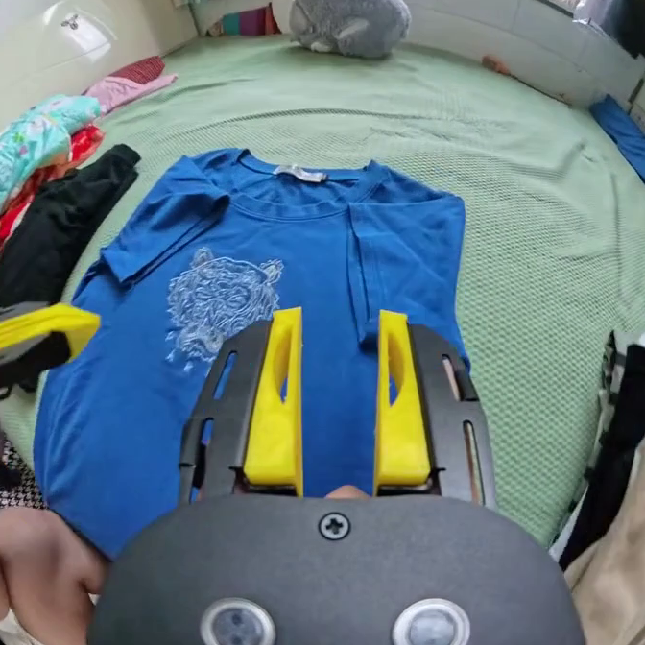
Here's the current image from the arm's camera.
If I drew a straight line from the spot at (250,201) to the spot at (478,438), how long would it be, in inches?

11.3 in

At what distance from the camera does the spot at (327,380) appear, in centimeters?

19.1 cm

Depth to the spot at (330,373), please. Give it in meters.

0.192 m

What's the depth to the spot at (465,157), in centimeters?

28.7 cm

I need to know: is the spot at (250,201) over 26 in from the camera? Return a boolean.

False

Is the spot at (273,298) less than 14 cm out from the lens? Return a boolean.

False

